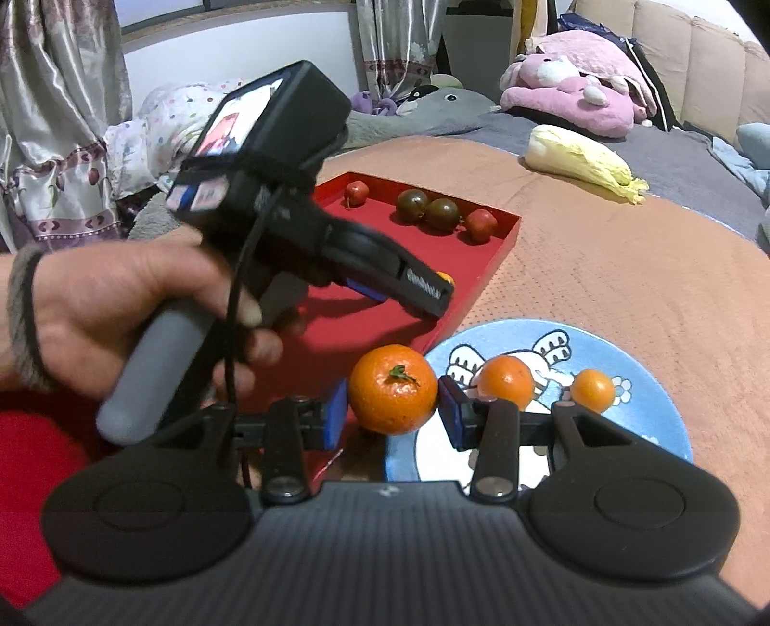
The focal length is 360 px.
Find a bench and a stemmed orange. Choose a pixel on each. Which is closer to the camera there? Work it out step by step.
Bench: pixel (601, 270), depth: about 32.7 cm
Stemmed orange: pixel (391, 396), depth: about 12.6 cm
Compare the depths: 12.6 < 32.7
Closer: stemmed orange
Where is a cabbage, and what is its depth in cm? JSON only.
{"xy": [582, 162], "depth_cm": 46.6}
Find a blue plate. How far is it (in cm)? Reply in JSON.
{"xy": [639, 366], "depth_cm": 21.4}
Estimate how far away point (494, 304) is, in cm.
30.4
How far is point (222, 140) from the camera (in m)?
0.136
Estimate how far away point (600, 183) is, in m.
0.461
